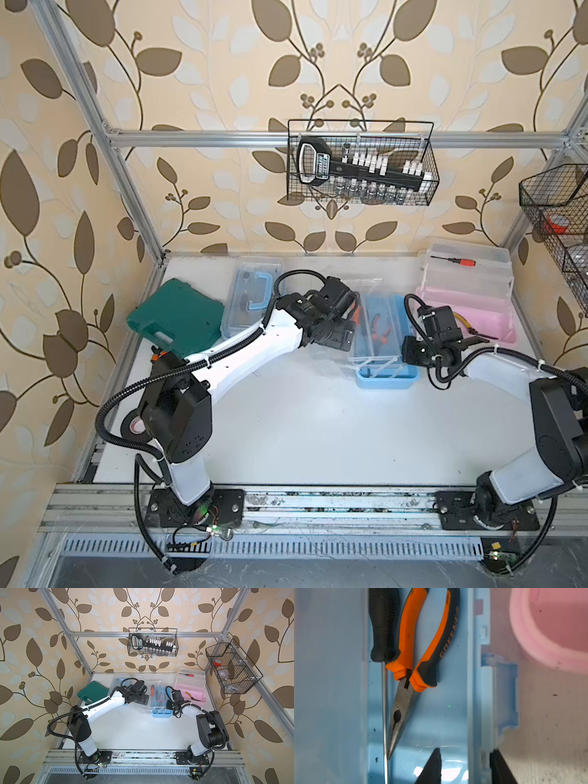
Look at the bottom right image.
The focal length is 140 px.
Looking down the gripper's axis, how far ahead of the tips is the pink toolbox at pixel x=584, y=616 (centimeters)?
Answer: It's 5.5 centimeters.
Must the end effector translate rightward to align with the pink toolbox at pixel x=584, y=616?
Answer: yep
